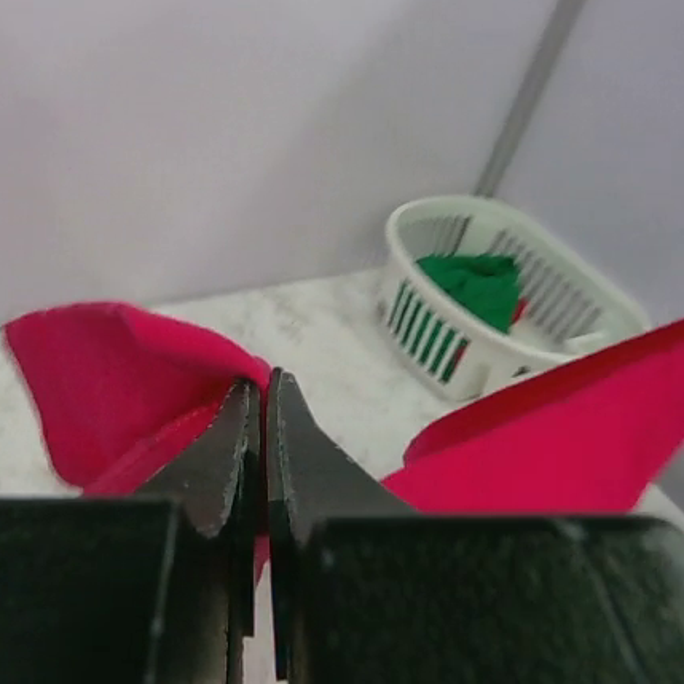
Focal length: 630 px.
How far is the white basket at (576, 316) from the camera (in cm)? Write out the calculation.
True size ≈ 33.6 cm
Opposite edges: (385, 323), (570, 250)
Size in the image = √((570 − 385)² + (323 − 250)²) = 199 px
Depth = focal length × true size ÷ size in the image = 630 × 33.6 ÷ 199 = 106.4 cm
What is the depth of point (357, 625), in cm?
3.0
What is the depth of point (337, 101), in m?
0.885
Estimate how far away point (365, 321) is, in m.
1.039
